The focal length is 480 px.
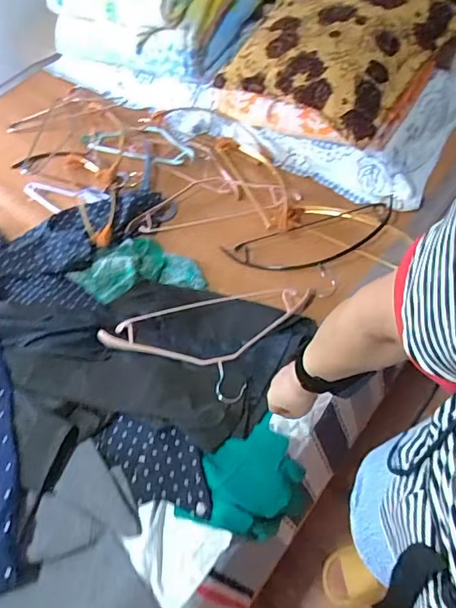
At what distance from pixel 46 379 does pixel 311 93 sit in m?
0.821

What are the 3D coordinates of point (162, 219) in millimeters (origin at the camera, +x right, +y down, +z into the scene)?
(-162, -210, 1158)

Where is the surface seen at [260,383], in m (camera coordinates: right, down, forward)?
(0.060, 0.142, 0.889)

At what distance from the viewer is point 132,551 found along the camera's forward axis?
78.2cm

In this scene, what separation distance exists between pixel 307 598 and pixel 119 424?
64.2cm

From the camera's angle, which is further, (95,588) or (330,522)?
(330,522)

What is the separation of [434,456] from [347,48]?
0.915 meters

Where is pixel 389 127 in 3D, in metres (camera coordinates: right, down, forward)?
(0.361, -0.396, 1.032)

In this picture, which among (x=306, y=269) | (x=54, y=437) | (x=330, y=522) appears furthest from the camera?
(x=330, y=522)

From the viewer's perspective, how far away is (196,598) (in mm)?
764

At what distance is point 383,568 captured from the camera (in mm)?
578

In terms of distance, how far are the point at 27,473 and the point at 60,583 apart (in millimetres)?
171

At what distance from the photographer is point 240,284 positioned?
1.026 metres

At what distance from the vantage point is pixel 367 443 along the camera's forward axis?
112.0cm

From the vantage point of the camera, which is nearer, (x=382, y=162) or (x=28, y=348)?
(x=28, y=348)

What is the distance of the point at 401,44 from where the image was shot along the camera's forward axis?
1012 millimetres

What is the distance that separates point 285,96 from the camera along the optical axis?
3.627 feet

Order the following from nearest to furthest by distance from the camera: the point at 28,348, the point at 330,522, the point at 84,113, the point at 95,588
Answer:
the point at 95,588 → the point at 28,348 → the point at 330,522 → the point at 84,113

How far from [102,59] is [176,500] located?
125.8 cm

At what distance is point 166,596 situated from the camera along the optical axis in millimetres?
749

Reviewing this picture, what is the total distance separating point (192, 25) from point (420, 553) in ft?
4.096

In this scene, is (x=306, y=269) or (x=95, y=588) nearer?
(x=95, y=588)

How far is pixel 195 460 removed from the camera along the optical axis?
808 mm
